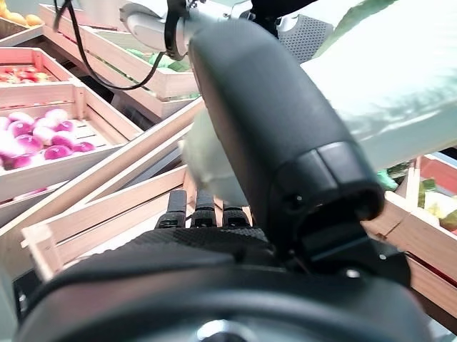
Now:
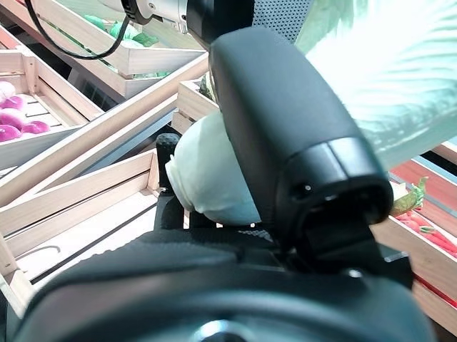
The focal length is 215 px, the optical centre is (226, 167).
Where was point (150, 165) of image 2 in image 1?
[183, 180]
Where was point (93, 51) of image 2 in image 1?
[135, 79]
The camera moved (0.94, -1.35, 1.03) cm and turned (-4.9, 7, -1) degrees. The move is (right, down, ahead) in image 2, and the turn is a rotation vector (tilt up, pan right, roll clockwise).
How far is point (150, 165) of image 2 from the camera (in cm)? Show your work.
Match in image 1: (183, 180)
Lens distortion: small
Corrected for the turn = (183, 180) rotated by (4.9, -7, 1) degrees = (155, 161)
Shift in x = 155 - 150 = 5 px, too small to triangulate
Estimated depth ≈ 56.6 cm
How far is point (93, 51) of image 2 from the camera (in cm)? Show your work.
Match in image 1: (135, 79)
Lens distortion: small
Corrected for the turn = (135, 79) rotated by (4.9, -7, 1) degrees = (99, 48)
Shift in x = 99 - 93 = 6 px, too small to triangulate
Estimated depth ≈ 57.2 cm
